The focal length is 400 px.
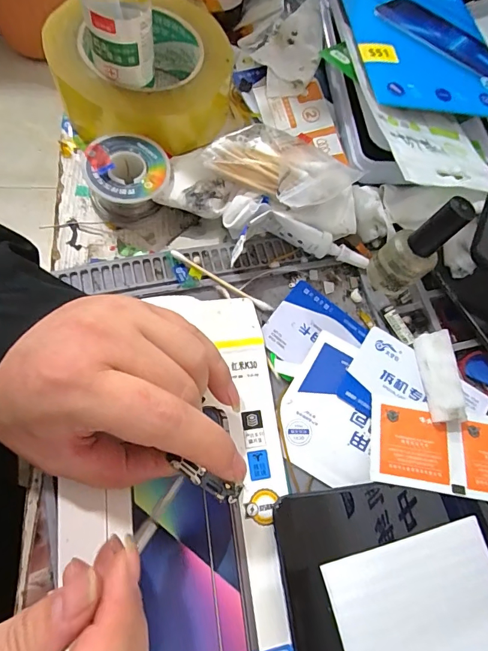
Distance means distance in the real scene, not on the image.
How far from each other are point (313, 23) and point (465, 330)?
28.2cm

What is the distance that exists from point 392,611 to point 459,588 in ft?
0.122

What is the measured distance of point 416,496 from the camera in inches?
8.72

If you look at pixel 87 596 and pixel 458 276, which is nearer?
pixel 87 596

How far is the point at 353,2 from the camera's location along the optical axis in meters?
0.298

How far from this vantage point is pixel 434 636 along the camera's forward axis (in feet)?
0.600

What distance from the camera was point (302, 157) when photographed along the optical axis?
0.815 ft

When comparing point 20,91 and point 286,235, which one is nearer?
point 286,235

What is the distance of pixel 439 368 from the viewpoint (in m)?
0.243

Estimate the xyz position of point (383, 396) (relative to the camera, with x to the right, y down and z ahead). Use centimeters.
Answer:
(8.6, 4.3, 24.5)

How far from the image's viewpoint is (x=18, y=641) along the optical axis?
0.464 feet

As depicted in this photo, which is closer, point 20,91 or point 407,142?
point 407,142

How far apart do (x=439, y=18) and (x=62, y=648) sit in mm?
450

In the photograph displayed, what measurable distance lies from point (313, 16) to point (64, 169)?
24.6 cm

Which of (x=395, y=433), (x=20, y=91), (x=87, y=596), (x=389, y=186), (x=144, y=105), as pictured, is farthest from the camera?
(x=20, y=91)

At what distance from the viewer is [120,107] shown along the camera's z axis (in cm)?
25.8

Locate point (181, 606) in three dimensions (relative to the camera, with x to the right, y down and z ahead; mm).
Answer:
(-30, 138, 198)

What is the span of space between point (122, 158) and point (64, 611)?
0.244 metres

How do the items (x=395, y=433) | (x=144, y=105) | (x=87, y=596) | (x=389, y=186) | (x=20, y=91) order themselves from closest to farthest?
(x=87, y=596)
(x=395, y=433)
(x=144, y=105)
(x=389, y=186)
(x=20, y=91)

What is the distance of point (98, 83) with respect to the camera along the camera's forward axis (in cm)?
25.9

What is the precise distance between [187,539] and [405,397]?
15.0 centimetres

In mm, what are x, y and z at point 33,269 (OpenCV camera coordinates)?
(-108, -29, 207)

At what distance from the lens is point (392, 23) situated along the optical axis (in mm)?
300
